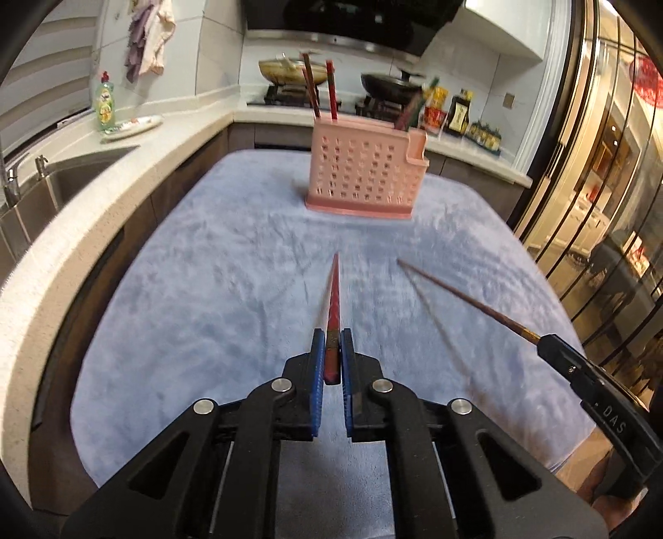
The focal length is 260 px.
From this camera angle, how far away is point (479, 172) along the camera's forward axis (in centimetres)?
89.6

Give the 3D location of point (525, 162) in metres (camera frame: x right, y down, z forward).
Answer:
(0.955, -0.528, 0.910)

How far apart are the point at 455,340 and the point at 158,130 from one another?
745mm

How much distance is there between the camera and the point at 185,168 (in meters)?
0.45

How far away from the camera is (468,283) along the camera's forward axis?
1.061 feet

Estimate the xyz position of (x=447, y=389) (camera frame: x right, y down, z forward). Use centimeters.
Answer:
(11.1, 11.6, 20.9)

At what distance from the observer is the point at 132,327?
19.7 cm

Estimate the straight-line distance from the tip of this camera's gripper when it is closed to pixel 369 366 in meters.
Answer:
0.05

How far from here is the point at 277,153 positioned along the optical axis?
569mm

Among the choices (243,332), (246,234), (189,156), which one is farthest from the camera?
(189,156)

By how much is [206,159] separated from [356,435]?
0.69 metres

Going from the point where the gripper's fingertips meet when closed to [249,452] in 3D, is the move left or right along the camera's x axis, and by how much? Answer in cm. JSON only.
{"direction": "left", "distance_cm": 1.9}

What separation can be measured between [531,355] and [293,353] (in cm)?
29.6

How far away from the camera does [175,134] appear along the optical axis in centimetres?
43.7

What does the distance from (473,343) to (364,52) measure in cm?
140.5

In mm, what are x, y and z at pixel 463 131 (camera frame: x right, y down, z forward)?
(702, -737, 1088)

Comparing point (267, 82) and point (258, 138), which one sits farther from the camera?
point (267, 82)

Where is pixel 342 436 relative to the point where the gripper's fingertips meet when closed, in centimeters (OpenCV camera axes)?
(0.8, 9.8, 4.0)

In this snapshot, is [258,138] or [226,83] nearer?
[258,138]

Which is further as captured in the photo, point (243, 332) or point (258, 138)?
point (258, 138)

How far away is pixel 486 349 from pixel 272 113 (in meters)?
0.83

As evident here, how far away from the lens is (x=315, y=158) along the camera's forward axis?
1.135 feet

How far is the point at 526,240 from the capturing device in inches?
41.03

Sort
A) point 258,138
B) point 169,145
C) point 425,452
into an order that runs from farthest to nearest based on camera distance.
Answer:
point 258,138 > point 169,145 > point 425,452

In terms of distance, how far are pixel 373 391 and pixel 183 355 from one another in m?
0.20

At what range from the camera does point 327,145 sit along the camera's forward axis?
0.33 meters

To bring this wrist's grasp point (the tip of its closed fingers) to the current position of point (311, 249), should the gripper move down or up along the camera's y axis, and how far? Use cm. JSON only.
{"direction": "up", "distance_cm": 6.0}
